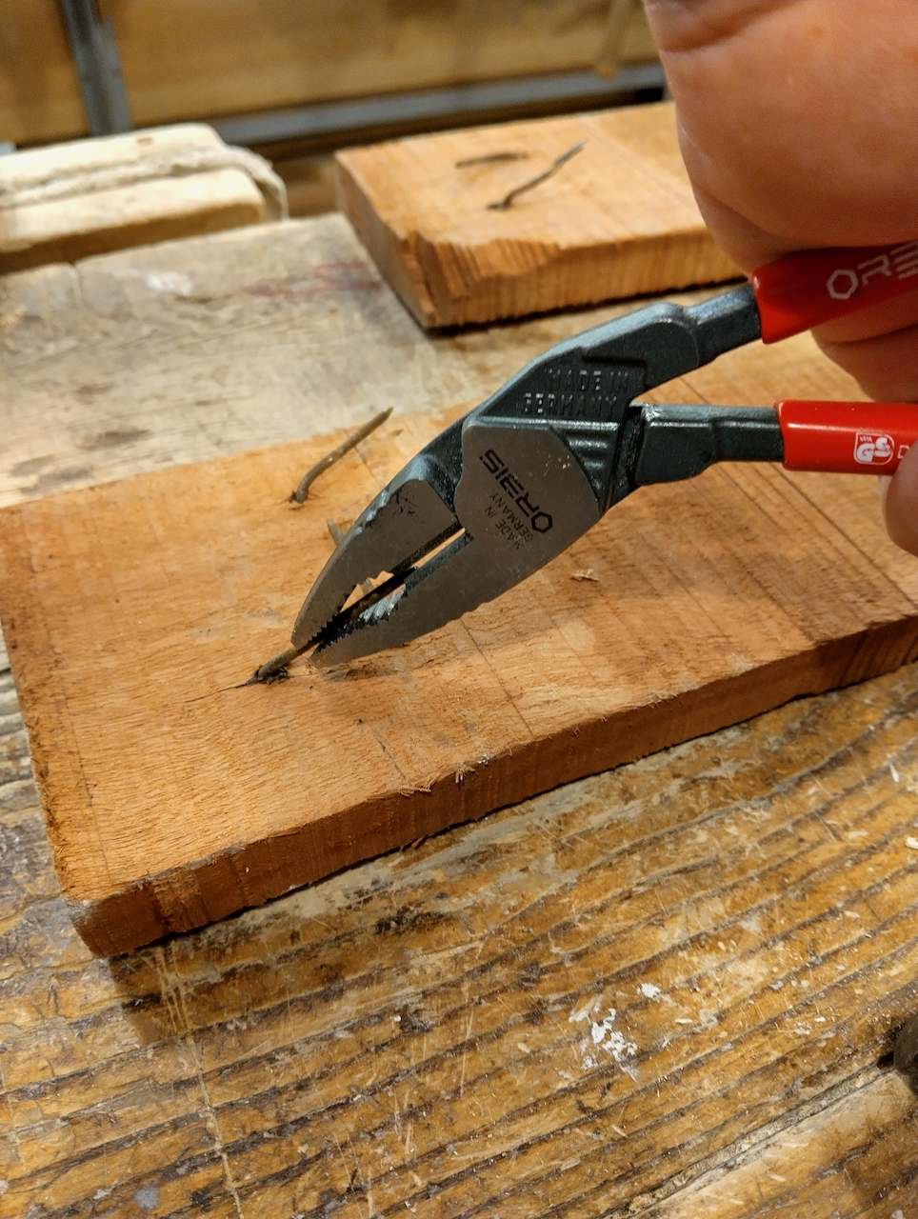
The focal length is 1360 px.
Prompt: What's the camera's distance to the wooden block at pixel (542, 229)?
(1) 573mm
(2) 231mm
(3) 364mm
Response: 3

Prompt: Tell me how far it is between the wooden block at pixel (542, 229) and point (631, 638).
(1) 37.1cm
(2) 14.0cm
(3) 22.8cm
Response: 2

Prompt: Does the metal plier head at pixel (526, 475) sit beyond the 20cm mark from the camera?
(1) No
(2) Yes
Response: 2

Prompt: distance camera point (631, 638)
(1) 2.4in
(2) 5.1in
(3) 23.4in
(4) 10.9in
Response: 4

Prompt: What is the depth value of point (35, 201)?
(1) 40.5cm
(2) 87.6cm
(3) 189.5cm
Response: 1

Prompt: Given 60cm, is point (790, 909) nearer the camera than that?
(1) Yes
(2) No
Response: 1

